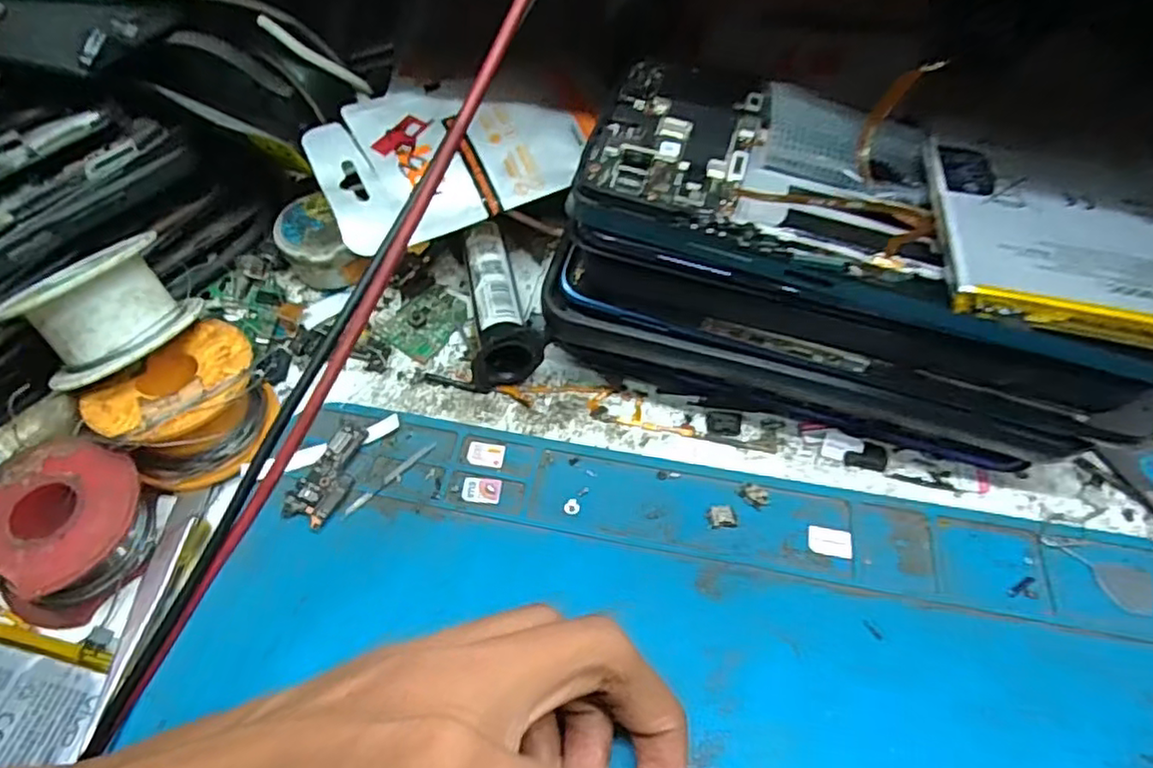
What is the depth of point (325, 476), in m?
0.221
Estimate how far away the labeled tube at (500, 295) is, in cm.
25.5
